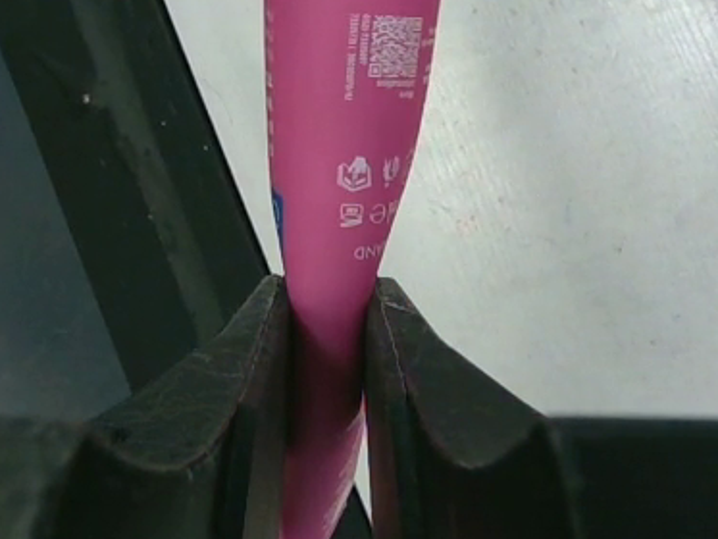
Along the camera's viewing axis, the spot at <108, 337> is 21 inches out.
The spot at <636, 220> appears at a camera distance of 15 inches.
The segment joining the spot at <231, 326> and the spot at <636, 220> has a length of 12 inches.
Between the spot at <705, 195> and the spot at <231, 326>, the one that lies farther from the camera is the spot at <705, 195>.
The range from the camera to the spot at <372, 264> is 5 inches.
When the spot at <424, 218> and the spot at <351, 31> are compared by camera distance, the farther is the spot at <424, 218>.
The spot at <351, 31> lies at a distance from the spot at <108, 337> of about 18 inches.
